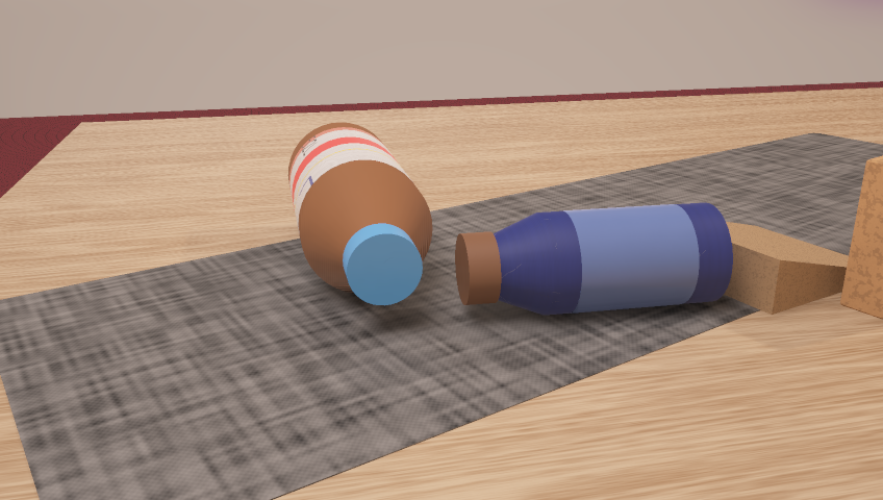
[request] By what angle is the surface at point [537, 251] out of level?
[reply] 56 degrees.
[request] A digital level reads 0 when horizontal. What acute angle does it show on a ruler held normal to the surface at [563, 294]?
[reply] 15 degrees.
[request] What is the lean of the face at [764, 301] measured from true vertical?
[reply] 0 degrees.
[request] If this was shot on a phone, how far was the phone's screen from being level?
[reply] 70 degrees.
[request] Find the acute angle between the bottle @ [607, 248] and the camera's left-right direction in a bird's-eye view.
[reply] 10 degrees.
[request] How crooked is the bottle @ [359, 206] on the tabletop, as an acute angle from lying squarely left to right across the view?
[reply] 77 degrees.
